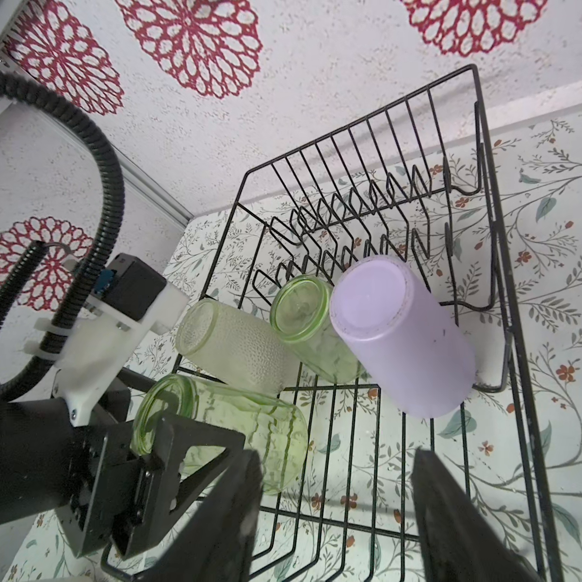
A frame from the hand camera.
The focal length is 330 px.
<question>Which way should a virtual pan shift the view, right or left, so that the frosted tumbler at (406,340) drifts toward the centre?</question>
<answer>right</answer>
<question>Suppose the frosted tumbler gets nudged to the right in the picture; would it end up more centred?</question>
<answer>no</answer>
